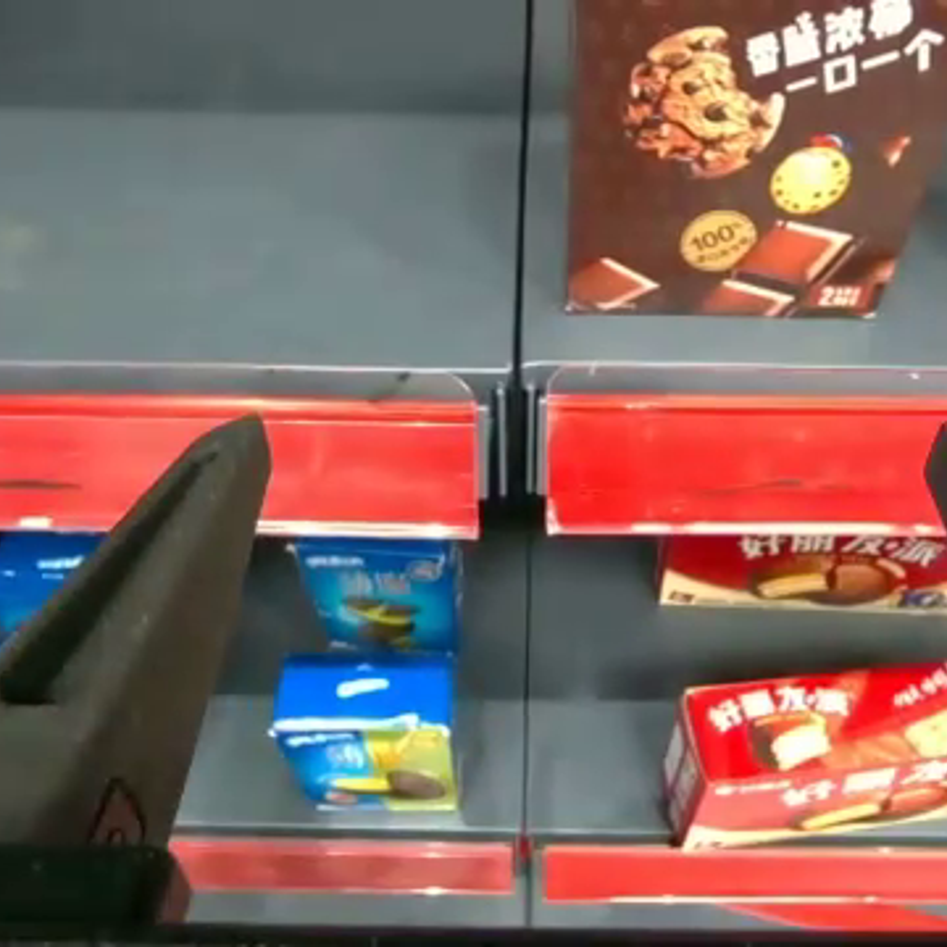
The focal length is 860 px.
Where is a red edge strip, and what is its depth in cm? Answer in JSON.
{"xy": [240, 866], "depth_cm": 54.0}
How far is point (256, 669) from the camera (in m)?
0.599
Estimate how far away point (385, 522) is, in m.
0.249
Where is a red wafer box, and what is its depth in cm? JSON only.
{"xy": [824, 753], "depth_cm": 47.6}
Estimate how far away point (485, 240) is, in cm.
27.3
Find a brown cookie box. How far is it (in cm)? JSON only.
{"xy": [661, 174], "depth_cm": 21.6}
